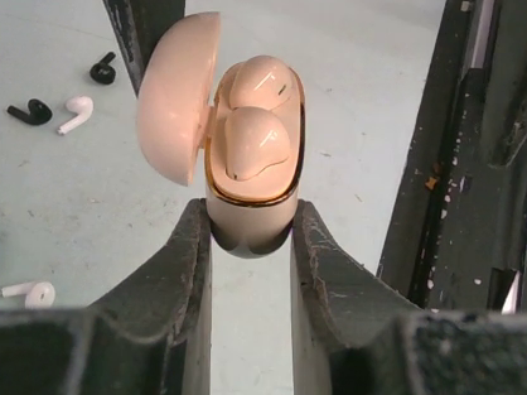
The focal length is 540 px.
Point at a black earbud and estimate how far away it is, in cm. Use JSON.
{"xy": [38, 115], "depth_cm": 36.9}
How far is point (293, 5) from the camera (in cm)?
46.9
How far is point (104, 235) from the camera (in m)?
0.34
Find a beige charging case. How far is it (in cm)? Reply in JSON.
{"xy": [246, 130], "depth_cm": 11.8}
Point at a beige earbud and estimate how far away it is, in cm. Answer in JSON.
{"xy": [261, 87], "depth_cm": 13.2}
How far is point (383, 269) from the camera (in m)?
0.36
